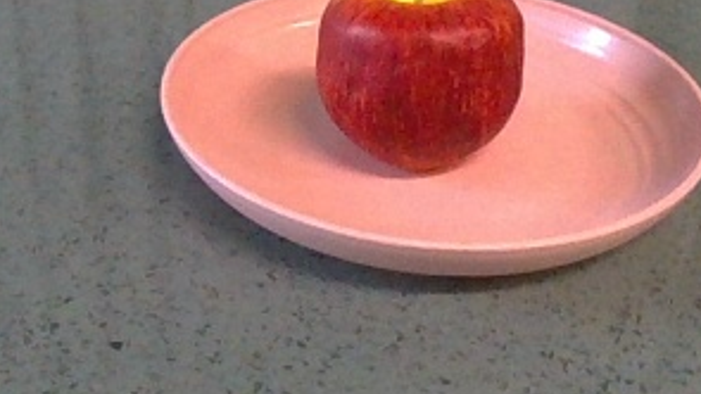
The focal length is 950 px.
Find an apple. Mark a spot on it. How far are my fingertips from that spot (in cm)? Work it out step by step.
Where the fingertips would meet: pixel (360, 318), depth ≈ 10.2 cm
Apple: pixel (424, 34), depth ≈ 29.8 cm
Forward = object depth - fingertip depth = 29.8 - 10.2 = 19.6 cm
Right of the fingertips ≈ 3.7 cm
Down from the fingertips ≈ -4.8 cm
Total distance = √(forward² + right² + down²) = √(19.6² + 3.7² + (-4.8)²) = 20.5 cm
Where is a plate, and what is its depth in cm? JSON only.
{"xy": [607, 141], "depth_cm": 35.1}
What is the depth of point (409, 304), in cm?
28.2
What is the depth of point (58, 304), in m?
0.281
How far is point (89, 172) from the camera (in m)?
0.344
